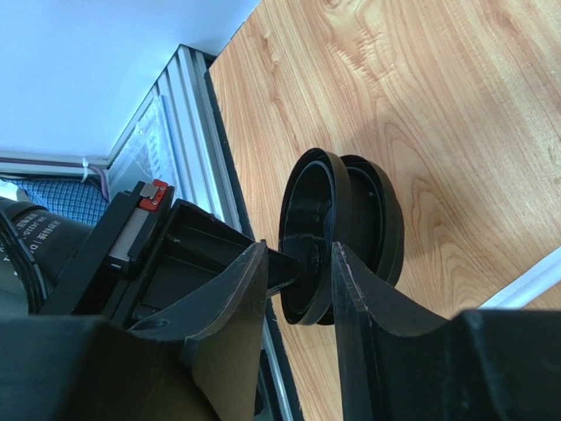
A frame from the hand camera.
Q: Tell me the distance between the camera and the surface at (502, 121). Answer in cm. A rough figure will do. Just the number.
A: 19
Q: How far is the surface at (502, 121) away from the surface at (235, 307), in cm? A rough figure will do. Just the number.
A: 18
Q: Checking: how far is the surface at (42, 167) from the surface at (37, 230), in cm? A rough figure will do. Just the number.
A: 49
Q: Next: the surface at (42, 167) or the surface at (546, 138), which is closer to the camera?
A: surface at (546, 138)
